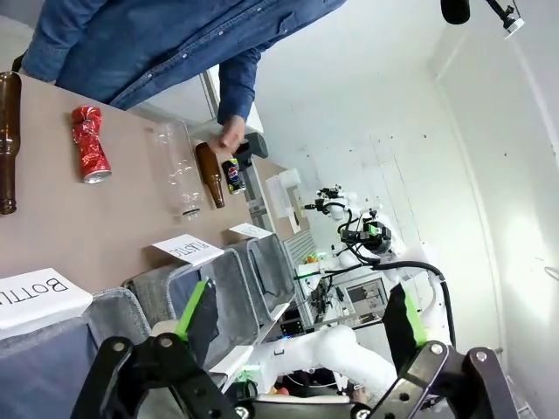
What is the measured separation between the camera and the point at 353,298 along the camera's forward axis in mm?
2818

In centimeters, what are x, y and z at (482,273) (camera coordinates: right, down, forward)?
(235.3, 69.1, 310.8)

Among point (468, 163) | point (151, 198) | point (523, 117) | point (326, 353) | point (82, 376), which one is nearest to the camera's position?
point (82, 376)

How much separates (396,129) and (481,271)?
1909 mm

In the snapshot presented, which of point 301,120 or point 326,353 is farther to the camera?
point 301,120

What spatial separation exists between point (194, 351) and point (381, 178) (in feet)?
11.244

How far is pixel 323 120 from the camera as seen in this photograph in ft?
11.167

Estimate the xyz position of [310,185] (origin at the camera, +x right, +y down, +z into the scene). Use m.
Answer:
(0.346, -0.322, 3.535)

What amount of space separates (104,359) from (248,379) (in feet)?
3.096

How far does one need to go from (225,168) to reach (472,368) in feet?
3.309

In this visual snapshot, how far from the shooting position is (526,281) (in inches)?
92.43

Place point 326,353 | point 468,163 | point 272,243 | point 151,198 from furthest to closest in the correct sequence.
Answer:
point 468,163
point 272,243
point 326,353
point 151,198

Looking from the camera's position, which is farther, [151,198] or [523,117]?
[523,117]

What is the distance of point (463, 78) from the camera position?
7.786ft

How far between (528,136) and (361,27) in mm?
1546

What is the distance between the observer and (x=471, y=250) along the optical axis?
3122 millimetres

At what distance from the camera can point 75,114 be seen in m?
0.436

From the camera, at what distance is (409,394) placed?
0.076 metres

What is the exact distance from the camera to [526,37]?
1.270 metres

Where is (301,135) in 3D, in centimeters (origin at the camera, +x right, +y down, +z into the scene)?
(24.9, -88.5, 349.4)

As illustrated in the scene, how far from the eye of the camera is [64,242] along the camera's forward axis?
0.391m

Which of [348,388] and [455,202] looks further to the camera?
[455,202]

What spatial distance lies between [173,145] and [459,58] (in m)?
2.678
